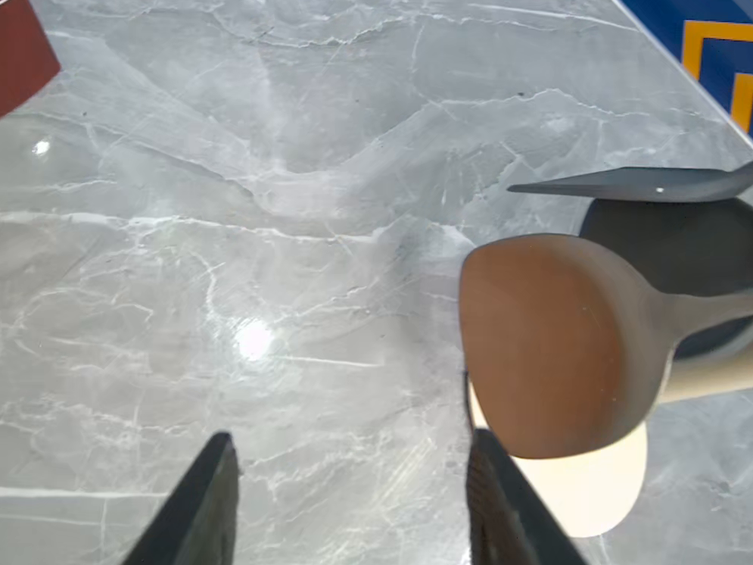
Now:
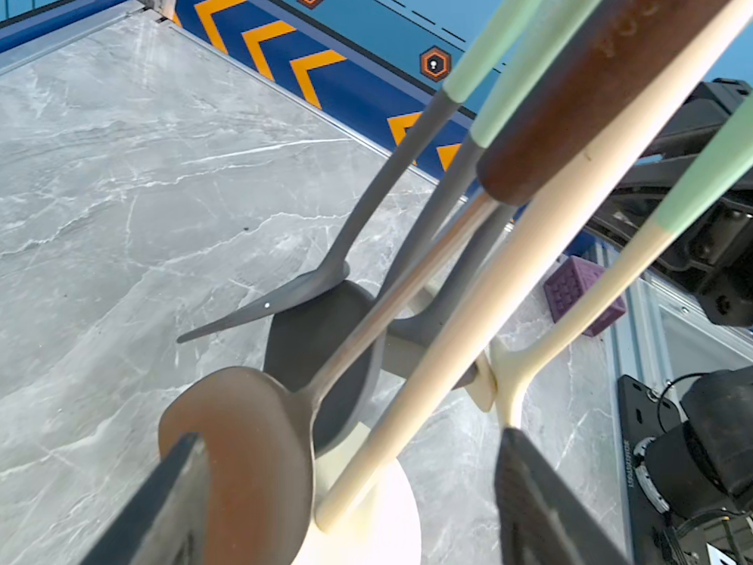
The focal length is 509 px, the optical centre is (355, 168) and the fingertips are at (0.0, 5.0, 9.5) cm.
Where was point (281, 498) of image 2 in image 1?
[629, 380]
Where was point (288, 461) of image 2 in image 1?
[640, 352]
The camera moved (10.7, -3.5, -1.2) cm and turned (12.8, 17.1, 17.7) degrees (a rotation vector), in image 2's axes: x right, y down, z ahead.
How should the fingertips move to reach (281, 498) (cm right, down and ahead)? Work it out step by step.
Match in image 1: (629, 380)
Lens distortion: small
Without the rotation = (629, 380) rotated by (-12.8, -17.1, -17.7) degrees = (539, 416)
Disparity in x = 539 - 281 = 258 px
Pixels from centre = 539 - 355 = 184 px
Depth = (focal length × move right - pixels from centre × move ahead) / disparity = (509 × 10.7 - 184 × (-1.2)) / 258 = (5446.3 - (-220.8)) / 258 = 5667.1 / 258 = 22.0 cm
Right of the camera ≈ -3.2 cm
Down from the camera ≈ 13.4 cm
Offset = (right, down, depth) - fingertips = (-3.2, 13.4, 22.0) - (0.0, 5.0, 9.5) = (-3.2, 8.4, 12.5) cm
Would the fingertips close on that exact spot? no
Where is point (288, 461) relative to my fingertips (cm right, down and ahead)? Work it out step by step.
Match in image 1: (640, 352)
Lens distortion: small
Without the rotation = (640, 352) rotated by (-12.8, -17.1, -17.7) degrees = (537, 385)
Disparity in x = 537 - 288 = 249 px
Pixels from centre = 537 - 355 = 182 px
Depth = (focal length × move right - pixels from centre × move ahead) / disparity = (509 × 10.7 - 182 × (-1.2)) / 249 = (5446.3 - (-218.4)) / 249 = 5664.7 / 249 = 22.7 cm
Right of the camera ≈ -3.0 cm
Down from the camera ≈ 12.2 cm
Offset = (right, down, depth) - fingertips = (-3.0, 12.2, 22.7) - (0.0, 5.0, 9.5) = (-3.0, 7.2, 13.2) cm
Would the fingertips close on that exact spot? no
